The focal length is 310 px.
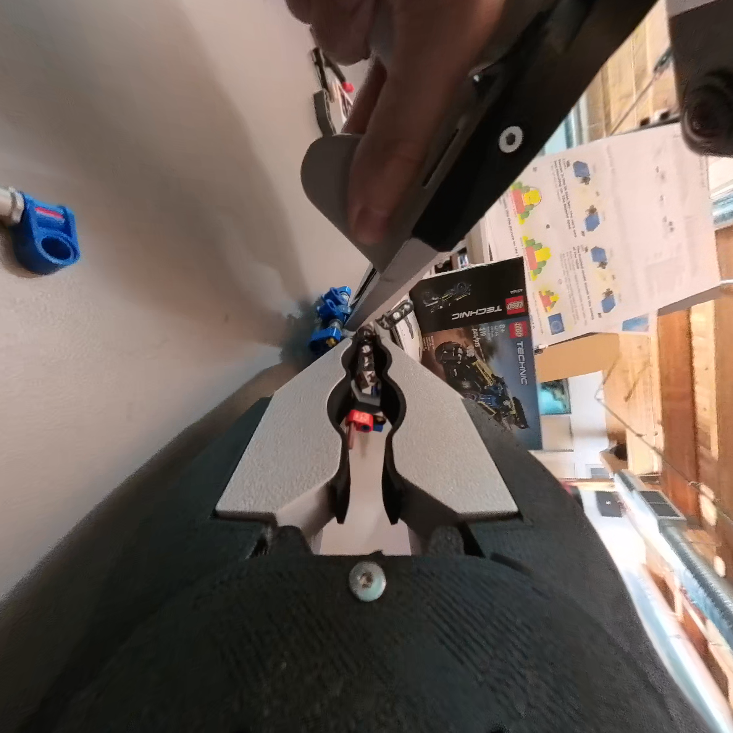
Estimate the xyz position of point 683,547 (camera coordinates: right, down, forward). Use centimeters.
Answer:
(387.6, 221.5, 376.0)

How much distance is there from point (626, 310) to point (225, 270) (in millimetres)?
622

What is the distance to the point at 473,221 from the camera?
0.099m

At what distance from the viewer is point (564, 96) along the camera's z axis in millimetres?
74

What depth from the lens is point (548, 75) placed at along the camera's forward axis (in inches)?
2.86

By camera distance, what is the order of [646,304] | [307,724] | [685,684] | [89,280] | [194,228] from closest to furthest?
[307,724], [89,280], [194,228], [646,304], [685,684]

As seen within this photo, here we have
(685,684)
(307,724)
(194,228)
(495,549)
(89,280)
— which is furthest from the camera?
(685,684)

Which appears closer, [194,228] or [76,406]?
[76,406]

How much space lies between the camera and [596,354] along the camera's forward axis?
1.664 ft

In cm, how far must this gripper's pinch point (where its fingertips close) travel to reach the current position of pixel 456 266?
52.3

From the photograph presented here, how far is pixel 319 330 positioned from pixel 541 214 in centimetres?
48.0

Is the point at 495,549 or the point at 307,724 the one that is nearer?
the point at 307,724

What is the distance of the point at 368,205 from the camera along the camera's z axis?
10.5 cm

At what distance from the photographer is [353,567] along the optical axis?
52mm

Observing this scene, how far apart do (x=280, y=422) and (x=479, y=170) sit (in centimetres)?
9.2

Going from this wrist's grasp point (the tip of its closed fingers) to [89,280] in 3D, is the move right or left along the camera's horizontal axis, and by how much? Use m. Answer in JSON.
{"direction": "left", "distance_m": 0.070}

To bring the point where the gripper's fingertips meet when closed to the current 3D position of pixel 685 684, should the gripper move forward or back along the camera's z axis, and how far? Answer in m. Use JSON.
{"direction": "forward", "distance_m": 3.702}

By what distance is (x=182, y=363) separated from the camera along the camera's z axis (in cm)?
9.9

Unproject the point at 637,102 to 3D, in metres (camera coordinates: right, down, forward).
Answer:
(3.607, -3.516, 4.090)

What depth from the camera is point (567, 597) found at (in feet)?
0.168

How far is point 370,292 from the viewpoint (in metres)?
0.132

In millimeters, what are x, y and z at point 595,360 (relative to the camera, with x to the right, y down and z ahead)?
(379, -10, 509)

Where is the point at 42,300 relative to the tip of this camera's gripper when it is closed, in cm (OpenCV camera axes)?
(-7.3, 0.0, -8.4)

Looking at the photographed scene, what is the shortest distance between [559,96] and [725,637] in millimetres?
5240

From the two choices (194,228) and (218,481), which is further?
(194,228)

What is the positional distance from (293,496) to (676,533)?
236.01 inches
